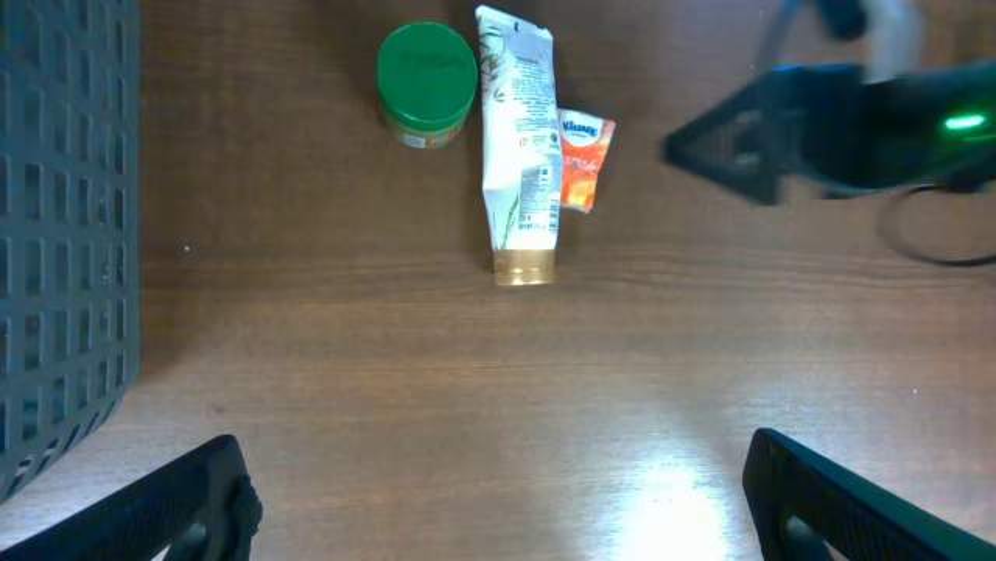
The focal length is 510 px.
In the image, the sideways direction away from the tube at (x=523, y=156) for the gripper is left.
Vertical direction of the tube at (x=523, y=156) from the green-lidded jar at (x=427, y=63) in the frame: down
In the image, the sideways direction toward the green-lidded jar at (x=427, y=63) for the gripper is left.
